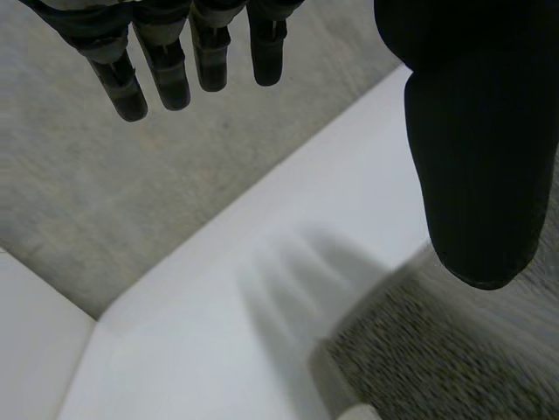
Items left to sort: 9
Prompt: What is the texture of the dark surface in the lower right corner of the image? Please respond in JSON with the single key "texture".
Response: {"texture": "speckled"}

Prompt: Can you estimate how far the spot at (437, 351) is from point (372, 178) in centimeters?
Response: 18.2 cm.

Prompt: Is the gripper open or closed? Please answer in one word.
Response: Open

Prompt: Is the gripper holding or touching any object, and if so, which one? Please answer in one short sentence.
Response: The gripper does not appear to be holding or touching anything.

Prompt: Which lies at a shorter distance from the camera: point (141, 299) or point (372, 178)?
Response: Point (372, 178).

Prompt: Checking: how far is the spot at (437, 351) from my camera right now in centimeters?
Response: 14.3 cm.

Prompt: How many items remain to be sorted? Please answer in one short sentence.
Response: There are 9 items left to sort.

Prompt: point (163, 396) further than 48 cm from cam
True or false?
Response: False.

